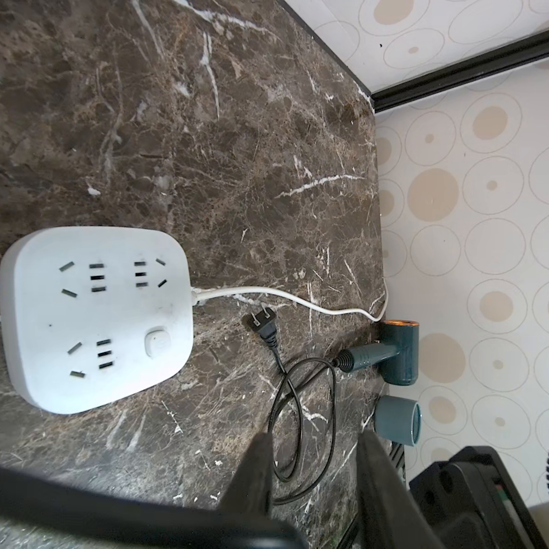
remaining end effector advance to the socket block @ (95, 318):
3.3 inches.
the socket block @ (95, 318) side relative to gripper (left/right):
Left.
